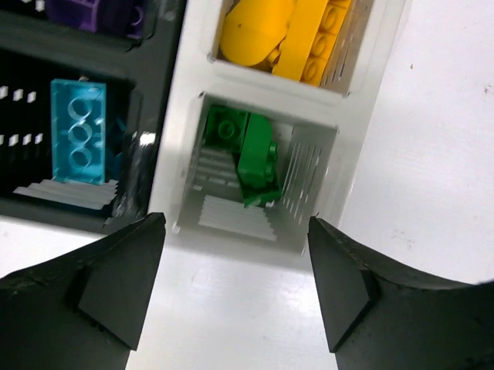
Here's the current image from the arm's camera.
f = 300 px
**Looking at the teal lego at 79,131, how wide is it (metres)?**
0.032 m

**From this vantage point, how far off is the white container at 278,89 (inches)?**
6.1 in

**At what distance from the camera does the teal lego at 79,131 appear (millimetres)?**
192 mm

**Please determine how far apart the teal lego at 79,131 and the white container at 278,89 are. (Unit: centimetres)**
12.9 cm

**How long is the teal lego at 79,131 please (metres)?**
0.064 m

